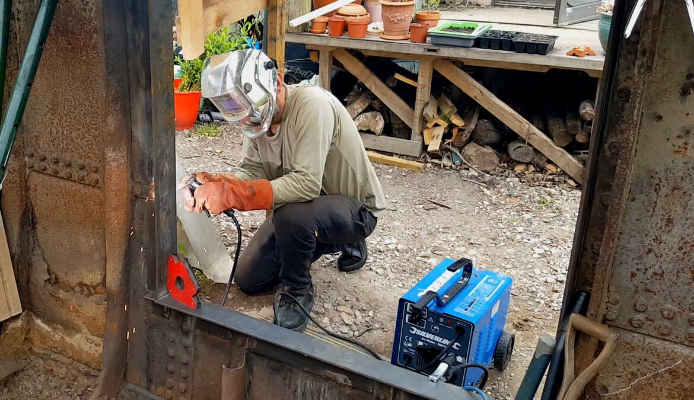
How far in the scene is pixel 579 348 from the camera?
1897 mm

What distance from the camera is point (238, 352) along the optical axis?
2418 mm

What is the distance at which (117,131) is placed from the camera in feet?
7.89

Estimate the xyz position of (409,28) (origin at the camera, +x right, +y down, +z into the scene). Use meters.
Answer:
(0.56, -1.52, 5.75)

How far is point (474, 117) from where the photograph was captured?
5945 millimetres

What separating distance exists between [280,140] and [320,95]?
0.31 m

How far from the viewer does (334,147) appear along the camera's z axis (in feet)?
10.7

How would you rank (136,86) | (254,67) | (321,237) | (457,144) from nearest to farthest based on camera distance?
1. (136,86)
2. (254,67)
3. (321,237)
4. (457,144)

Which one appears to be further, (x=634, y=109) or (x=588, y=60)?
(x=588, y=60)

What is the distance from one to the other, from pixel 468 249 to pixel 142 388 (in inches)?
95.9

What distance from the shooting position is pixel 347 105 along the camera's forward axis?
20.6ft

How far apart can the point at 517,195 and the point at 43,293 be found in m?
3.76

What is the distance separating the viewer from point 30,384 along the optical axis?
280cm

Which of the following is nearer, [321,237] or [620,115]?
[620,115]

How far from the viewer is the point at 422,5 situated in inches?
312

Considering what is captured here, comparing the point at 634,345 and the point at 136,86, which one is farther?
the point at 136,86

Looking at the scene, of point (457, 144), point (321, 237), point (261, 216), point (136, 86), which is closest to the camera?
point (136, 86)

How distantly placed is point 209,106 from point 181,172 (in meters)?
3.43

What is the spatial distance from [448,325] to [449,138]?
3.50 m

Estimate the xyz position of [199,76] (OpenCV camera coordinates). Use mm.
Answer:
(-1451, -1215, 6371)

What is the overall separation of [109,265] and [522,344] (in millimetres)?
2078

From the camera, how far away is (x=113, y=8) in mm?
2266

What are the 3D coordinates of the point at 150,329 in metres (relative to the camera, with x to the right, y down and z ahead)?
(-0.79, 0.52, 2.60)
